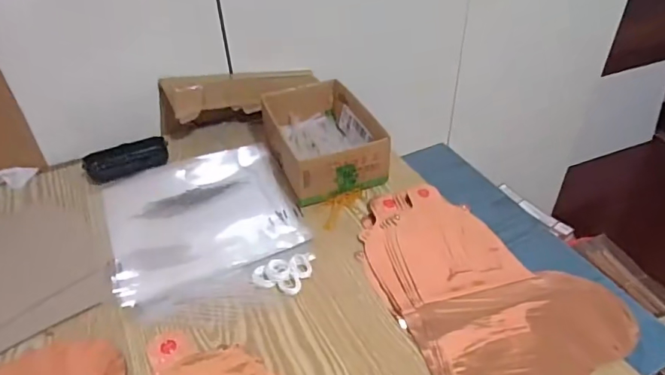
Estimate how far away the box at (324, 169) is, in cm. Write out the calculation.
Edge pixels: (272, 154), (380, 123)
True span: about 15.3 cm
Span in pixels = sqrt((380 - 272)^2 + (154 - 123)^2) = 112 px
Focal length: about 480 px
Distance from the camera = focal length * true span / span in pixels = 480 * 15.3 / 112 = 65.6 cm
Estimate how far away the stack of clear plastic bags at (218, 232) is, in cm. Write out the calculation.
Edge pixels: (114, 268), (311, 234)
True span: about 24.7 cm
Span in pixels = sqrt((311 - 114)^2 + (268 - 234)^2) = 200 px
Distance from the camera = focal length * true span / span in pixels = 480 * 24.7 / 200 = 59.3 cm
